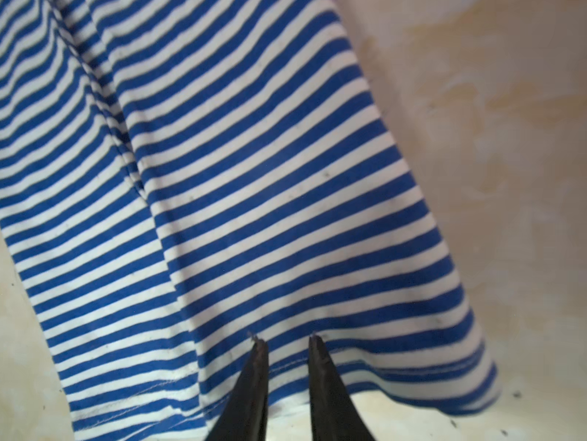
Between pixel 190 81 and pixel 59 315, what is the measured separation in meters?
0.142

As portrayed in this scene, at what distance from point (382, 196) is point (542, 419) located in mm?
98

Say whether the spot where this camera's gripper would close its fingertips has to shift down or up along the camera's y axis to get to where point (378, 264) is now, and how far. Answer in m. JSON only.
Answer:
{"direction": "up", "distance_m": 0.032}

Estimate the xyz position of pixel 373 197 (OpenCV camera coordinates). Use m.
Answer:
(0.030, -0.008, 0.092)

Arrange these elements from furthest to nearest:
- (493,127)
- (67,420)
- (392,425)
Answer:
(67,420), (392,425), (493,127)

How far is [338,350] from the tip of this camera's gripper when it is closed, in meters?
0.023

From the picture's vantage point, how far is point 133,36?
10.1cm

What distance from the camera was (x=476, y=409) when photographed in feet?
0.322

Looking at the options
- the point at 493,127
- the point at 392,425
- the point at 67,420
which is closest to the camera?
the point at 493,127

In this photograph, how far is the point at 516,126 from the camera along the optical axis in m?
0.085

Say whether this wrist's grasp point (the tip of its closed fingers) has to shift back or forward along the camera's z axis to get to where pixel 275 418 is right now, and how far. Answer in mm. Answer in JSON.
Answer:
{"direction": "forward", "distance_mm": 25}

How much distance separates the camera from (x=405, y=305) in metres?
0.093

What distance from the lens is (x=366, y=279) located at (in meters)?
0.097

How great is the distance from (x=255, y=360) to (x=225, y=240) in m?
0.047

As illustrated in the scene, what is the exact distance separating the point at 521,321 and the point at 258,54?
0.134 m

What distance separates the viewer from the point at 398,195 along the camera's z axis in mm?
90

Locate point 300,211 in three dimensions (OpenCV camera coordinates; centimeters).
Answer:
(0.3, -0.4, 9.9)

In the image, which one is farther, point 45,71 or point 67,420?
point 67,420

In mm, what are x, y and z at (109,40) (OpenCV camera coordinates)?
(-81, -74, 103)

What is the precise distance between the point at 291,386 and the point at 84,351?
0.118 metres

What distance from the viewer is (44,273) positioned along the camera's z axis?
135 mm

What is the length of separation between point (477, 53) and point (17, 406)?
12.26 inches

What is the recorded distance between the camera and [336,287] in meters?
0.101

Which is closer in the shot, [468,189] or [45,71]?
[468,189]

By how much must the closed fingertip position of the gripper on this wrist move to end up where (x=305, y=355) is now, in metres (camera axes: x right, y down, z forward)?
(0.008, 0.007, 0.012)

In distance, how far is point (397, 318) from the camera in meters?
0.094
